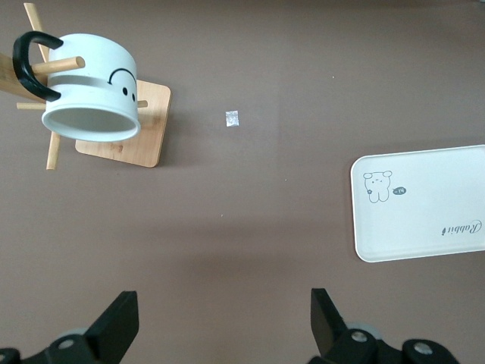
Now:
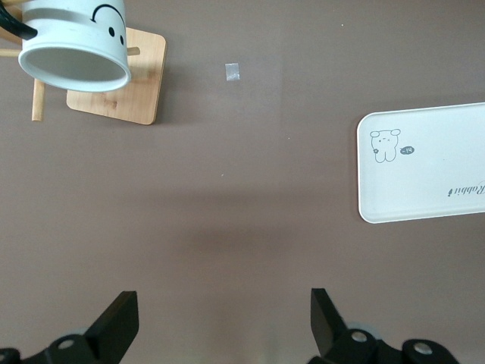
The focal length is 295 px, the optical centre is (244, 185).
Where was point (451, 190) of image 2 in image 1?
[444, 229]
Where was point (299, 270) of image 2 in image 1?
[298, 310]
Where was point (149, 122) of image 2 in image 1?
[153, 165]
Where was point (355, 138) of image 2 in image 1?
[349, 179]
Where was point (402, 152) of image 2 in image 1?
[394, 192]
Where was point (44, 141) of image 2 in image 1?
[51, 182]
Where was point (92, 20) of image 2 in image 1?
[109, 82]
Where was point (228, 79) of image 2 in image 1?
[228, 125]
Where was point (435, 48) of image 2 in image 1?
[419, 97]
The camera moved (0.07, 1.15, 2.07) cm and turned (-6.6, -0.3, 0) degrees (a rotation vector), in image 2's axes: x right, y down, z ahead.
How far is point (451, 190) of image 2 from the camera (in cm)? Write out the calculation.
Match in image 1: (444, 229)
Lens distortion: small
With the camera's turn undone = (444, 229) rotated by (6.6, 0.3, 0) degrees = (444, 195)
Shift in x = 444 - 451 = -7 px, too small to triangulate
Estimated depth ~ 58.9 cm
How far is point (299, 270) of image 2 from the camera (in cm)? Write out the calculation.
Match in image 1: (298, 310)
Lens distortion: small
With the camera's turn undone = (298, 310) rotated by (6.6, 0.3, 0) degrees = (297, 272)
Shift in x = 297 - 299 = -2 px, too small to triangulate
Estimated depth ~ 61.2 cm
